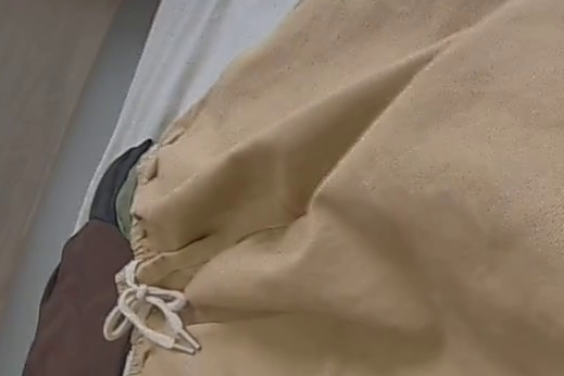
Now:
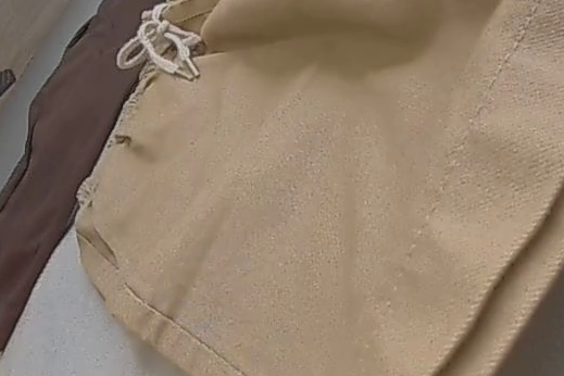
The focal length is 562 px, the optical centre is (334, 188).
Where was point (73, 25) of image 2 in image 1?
[38, 272]
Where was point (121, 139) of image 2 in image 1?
out of view
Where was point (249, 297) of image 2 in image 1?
out of view
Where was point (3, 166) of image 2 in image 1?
out of view
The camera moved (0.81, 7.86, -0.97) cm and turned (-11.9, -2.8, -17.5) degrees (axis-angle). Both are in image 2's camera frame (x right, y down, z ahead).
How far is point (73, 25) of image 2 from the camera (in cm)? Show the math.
Match in image 1: (38, 272)
Lens distortion: too large to triangulate
Depth by eye ≈ 99.8 cm
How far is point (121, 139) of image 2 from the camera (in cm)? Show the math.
Match in image 1: out of view, so can't triangulate
Depth by eye ≈ 41.9 cm
